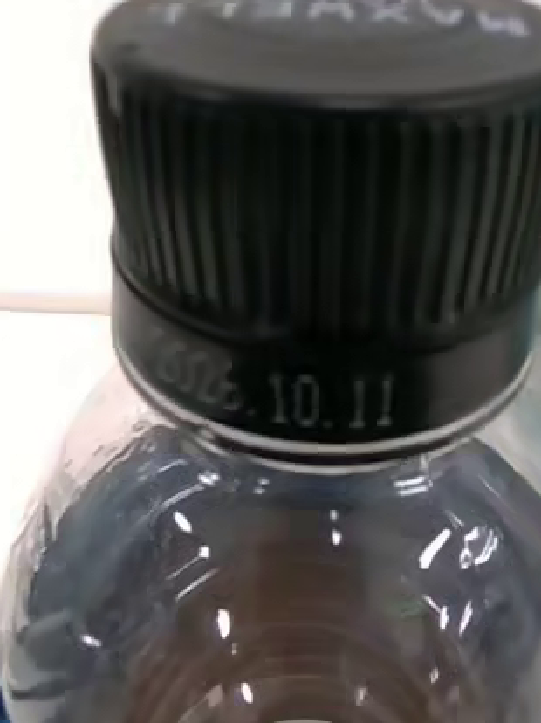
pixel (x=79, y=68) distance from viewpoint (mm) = 264
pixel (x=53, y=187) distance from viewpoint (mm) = 299
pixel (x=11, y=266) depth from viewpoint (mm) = 328
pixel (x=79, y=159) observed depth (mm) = 289
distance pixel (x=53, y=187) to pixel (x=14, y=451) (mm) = 113
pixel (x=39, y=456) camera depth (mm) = 267
